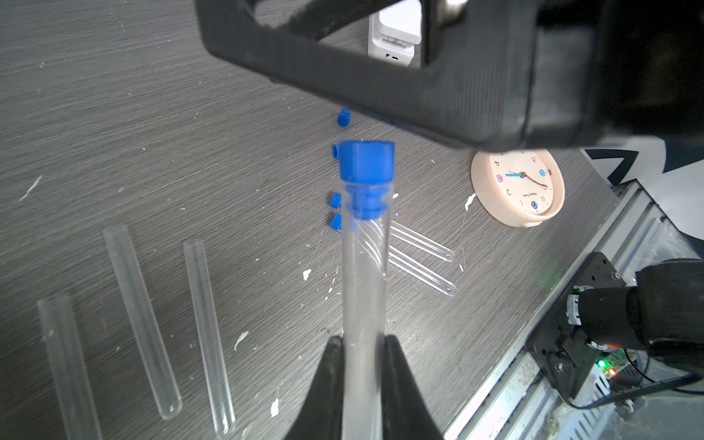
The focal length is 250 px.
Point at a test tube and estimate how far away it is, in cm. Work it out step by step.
Pixel: (133, 289)
Endpoints: (113, 225), (173, 416)
Size in pixels = √((173 - 113)² + (416 - 225)²) = 200 px
Actual size ≈ 15.6 cm
Depth = focal length · actual size / size in pixels = 250 · 15.6 / 200 = 19.5 cm
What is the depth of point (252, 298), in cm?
22.8
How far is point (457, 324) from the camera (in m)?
0.28
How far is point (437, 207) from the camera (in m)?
0.32
